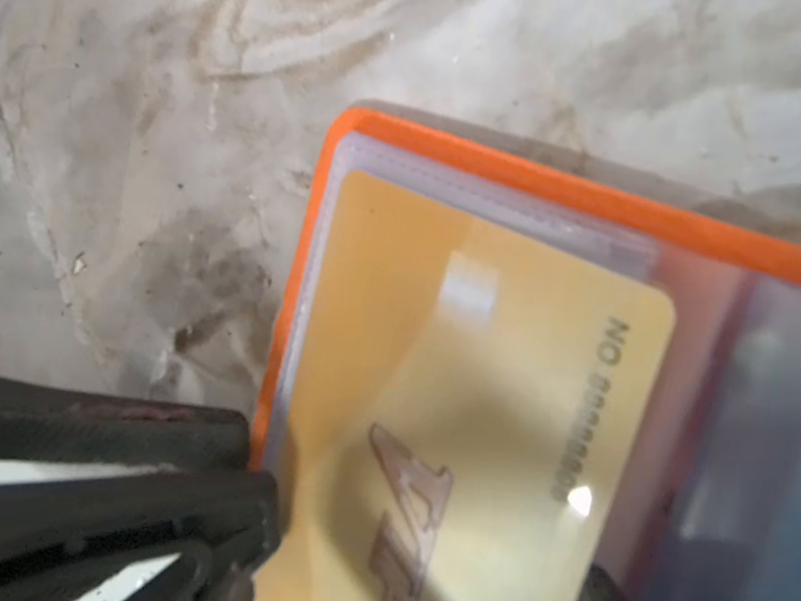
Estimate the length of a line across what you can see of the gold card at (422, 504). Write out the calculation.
Actual size ≈ 5.3 cm
Opposite edges: (282, 455), (589, 563)
Apparent size = sqrt((589 - 282)^2 + (563 - 455)^2) = 325 px
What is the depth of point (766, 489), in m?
0.087
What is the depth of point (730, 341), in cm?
8.8
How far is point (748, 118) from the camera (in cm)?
9.0
